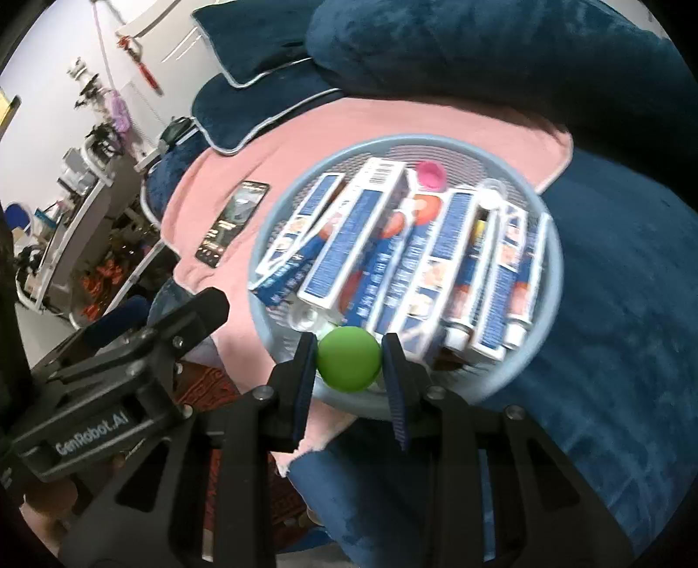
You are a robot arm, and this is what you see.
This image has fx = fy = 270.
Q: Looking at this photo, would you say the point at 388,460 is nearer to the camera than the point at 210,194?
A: Yes.
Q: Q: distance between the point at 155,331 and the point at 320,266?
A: Somewhere around 4.1 in.
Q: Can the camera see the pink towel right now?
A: Yes.
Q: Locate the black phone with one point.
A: 230,223
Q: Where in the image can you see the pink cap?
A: 430,174
